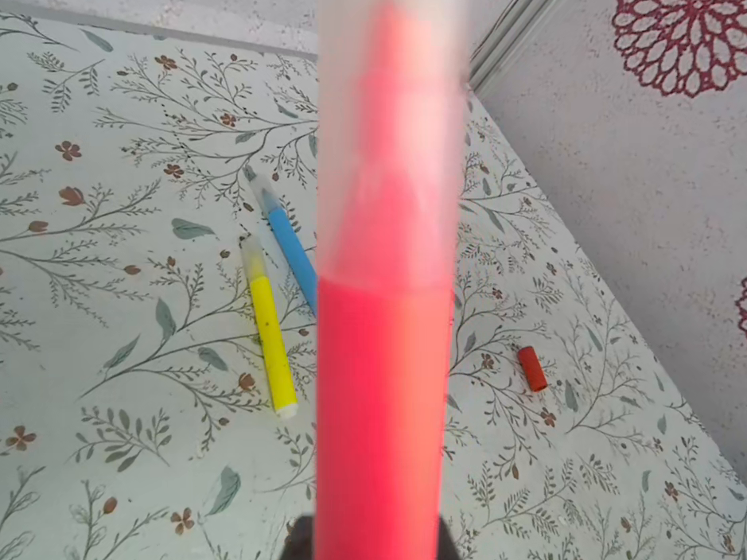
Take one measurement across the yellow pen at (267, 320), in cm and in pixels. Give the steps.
True size ≈ 13.5 cm
Edges: (249, 234), (288, 418)
Apparent size = √((288 − 249)² + (418 − 234)²) = 188 px
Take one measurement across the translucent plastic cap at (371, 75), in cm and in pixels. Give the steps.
True size ≈ 1.4 cm
Edges: (319, 75), (463, 75)
Apparent size = 463 − 319 = 144 px
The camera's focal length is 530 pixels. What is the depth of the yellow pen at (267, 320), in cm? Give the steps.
Distance = focal length × true size / apparent size = 530 × 13.5 / 188 = 38.1 cm
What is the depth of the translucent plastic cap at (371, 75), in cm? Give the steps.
Distance = focal length × true size / apparent size = 530 × 1.4 / 144 = 5.2 cm
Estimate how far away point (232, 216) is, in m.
0.434
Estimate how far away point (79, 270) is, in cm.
34.2
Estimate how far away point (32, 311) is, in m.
0.313
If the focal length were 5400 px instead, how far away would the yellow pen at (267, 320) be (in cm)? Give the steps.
Distance = focal length × true size / apparent size = 5400 × 13.5 / 188 = 387.8 cm
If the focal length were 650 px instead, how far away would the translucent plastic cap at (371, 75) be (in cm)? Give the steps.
Distance = focal length × true size / apparent size = 650 × 1.4 / 144 = 6.3 cm
